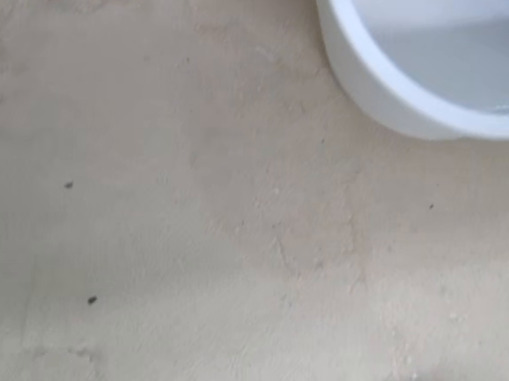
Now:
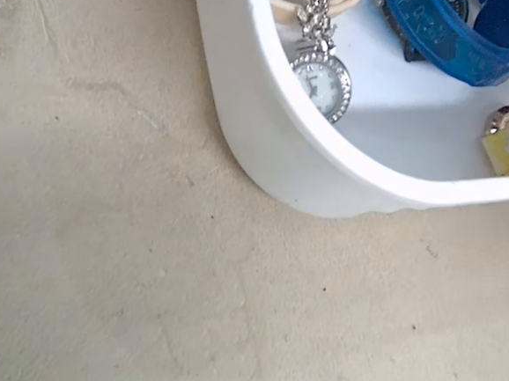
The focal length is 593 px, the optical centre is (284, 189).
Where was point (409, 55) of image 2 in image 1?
out of view
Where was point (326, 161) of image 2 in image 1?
[392, 99]
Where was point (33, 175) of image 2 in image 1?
[171, 110]
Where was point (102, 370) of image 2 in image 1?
[228, 269]
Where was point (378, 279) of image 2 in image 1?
[489, 197]
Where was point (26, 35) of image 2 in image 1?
out of view
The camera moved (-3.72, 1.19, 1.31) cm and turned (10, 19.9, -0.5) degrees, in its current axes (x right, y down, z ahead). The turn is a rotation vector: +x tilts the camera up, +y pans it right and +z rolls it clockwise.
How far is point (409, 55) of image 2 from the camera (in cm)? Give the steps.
Match in image 1: out of view, so can't triangulate
Depth by eye ≈ 24.6 cm
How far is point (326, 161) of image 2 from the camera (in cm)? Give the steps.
Match in image 1: (392, 99)
Lens distortion: small, but non-square pixels can throw off triangulation
Depth by eye ≈ 14.6 cm
